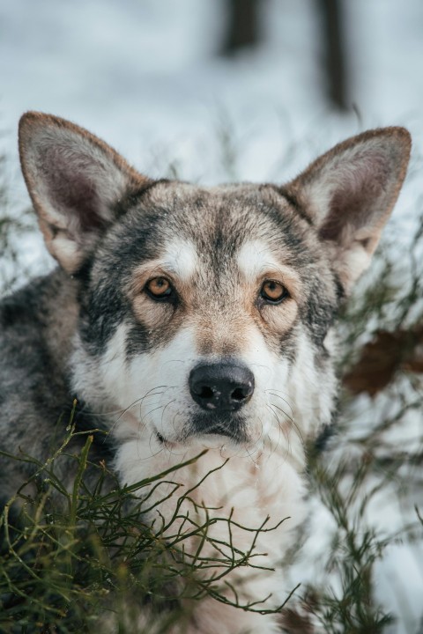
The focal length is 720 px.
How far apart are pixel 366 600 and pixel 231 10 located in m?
12.8

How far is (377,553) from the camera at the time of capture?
136 inches

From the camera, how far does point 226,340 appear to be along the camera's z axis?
9.08 feet

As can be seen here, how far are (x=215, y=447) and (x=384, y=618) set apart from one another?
3.06 ft

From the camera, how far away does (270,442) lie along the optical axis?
10.3 feet

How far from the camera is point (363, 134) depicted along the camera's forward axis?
3.35 meters

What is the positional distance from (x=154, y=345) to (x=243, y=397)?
1.63ft

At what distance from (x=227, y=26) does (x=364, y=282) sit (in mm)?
9918

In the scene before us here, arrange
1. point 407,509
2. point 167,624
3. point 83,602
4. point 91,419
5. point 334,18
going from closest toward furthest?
1. point 167,624
2. point 83,602
3. point 91,419
4. point 407,509
5. point 334,18

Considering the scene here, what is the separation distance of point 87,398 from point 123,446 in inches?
10.4

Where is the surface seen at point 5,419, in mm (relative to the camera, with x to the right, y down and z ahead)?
(-909, 453, 3186)

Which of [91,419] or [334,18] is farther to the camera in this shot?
[334,18]

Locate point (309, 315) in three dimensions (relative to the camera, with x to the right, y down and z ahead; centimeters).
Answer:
(45, -1, 331)

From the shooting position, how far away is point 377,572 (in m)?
4.00

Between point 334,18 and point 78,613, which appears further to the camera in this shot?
point 334,18

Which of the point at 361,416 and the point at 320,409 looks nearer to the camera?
the point at 320,409

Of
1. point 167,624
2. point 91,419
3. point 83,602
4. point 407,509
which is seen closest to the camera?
point 167,624

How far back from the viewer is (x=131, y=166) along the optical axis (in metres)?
3.58

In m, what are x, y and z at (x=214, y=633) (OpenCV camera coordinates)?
(0.01, 1.35, 3.06)

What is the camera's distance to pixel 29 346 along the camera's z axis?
3359 mm

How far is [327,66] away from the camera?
12.3m

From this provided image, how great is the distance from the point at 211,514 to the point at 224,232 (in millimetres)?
1230

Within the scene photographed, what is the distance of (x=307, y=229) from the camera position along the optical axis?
3.52 m
